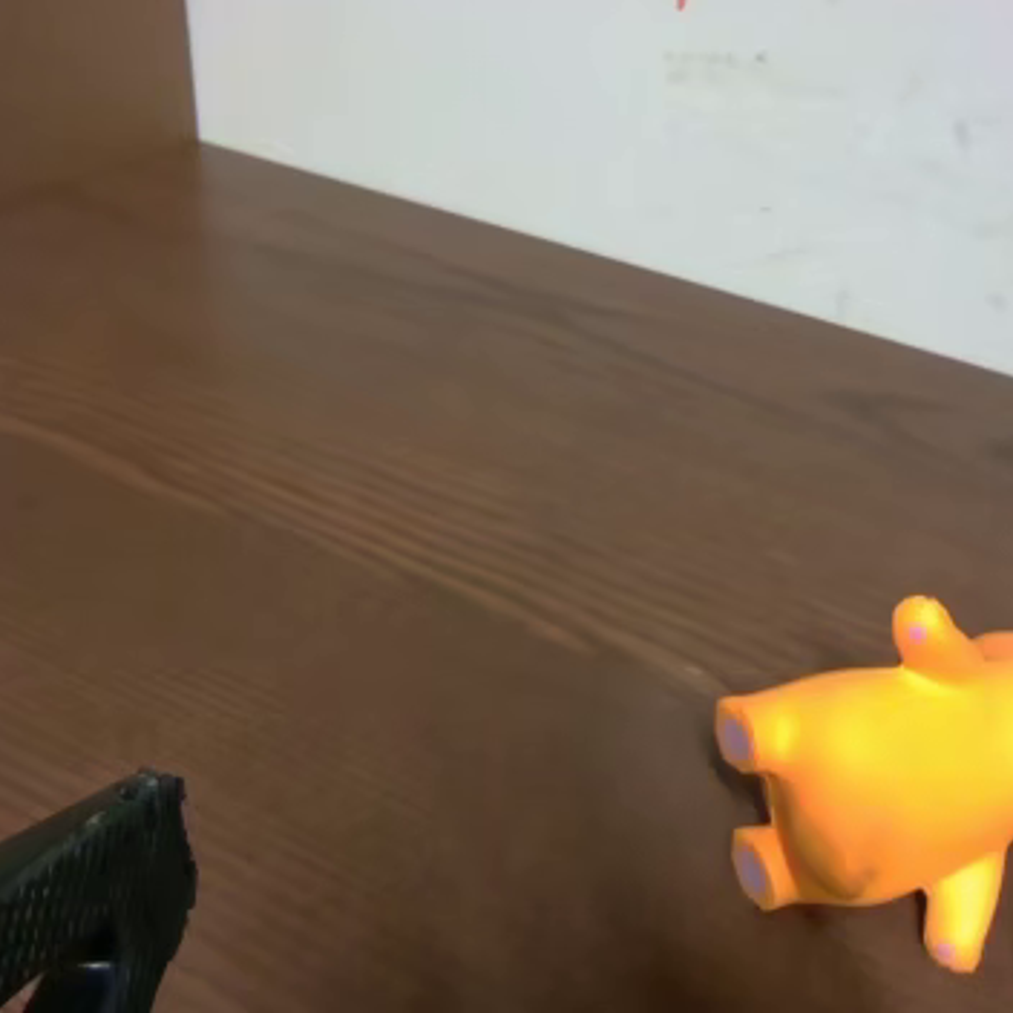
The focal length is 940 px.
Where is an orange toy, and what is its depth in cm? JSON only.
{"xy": [933, 755], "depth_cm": 24.5}
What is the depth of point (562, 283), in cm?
59.6
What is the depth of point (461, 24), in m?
0.593
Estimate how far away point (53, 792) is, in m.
0.265
